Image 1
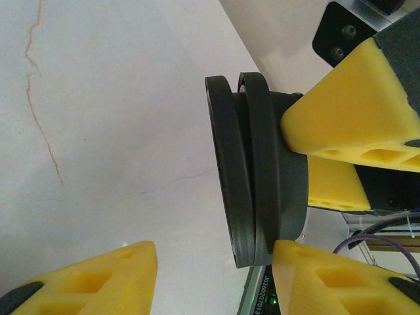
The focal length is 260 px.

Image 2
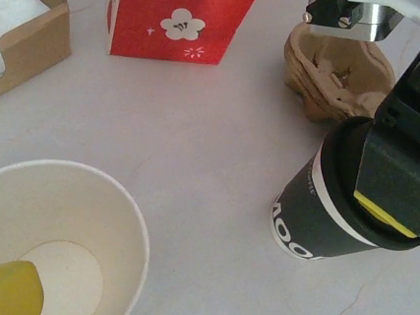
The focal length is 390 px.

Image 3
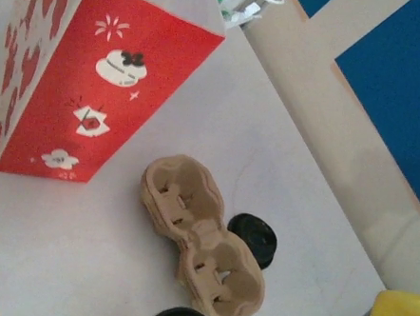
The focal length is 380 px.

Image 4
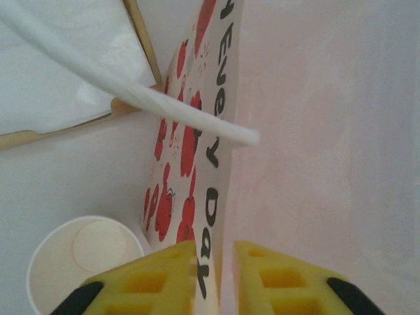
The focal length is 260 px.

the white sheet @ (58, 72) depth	296 millimeters.
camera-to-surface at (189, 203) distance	139 millimeters.
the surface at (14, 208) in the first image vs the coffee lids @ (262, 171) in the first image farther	The surface at (14, 208) in the first image.
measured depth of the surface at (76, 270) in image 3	386 millimeters.
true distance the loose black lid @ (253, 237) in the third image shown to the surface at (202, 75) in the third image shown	323 millimeters.
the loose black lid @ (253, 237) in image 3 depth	557 millimeters.
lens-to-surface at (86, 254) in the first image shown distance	169 millimeters.
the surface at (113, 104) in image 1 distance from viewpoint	204 millimeters.
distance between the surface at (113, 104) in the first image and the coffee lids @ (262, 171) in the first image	158 millimeters.
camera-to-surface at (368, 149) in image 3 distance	786 millimeters.
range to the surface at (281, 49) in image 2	425 millimeters.
